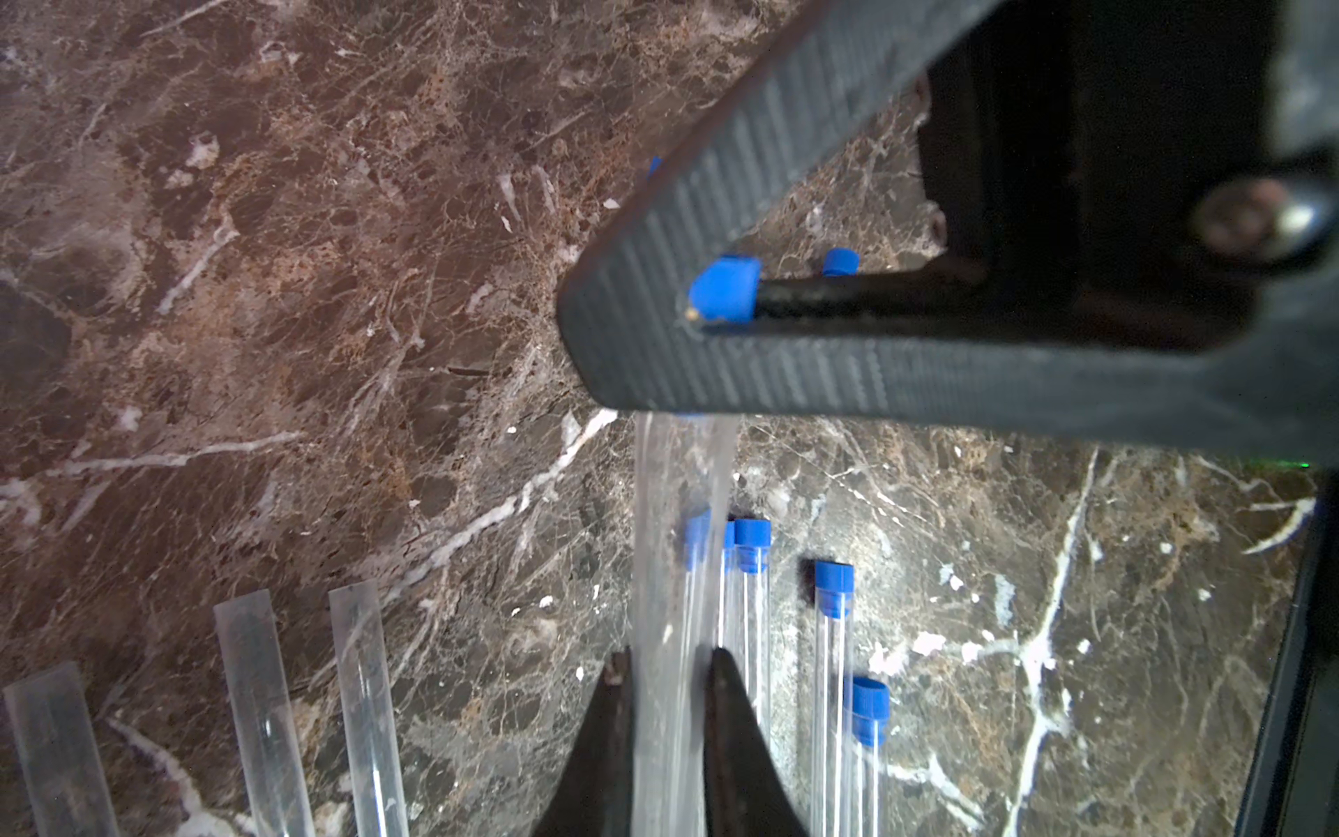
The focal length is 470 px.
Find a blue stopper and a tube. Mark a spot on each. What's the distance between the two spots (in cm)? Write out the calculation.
Blue stopper: at (872, 702), depth ~ 18.2 cm
Tube: at (356, 608), depth ~ 17.6 cm
Offset in the image plane ~ 20.0 cm
Depth offset = 18.2 - 17.6 = 0.6 cm
Distance = sqrt(offset in the image plane**2 + depth offset**2) = sqrt(20.0**2 + 0.6**2) = 20.0 cm
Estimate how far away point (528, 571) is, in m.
0.187
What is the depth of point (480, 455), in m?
0.191
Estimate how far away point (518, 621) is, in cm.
18.3
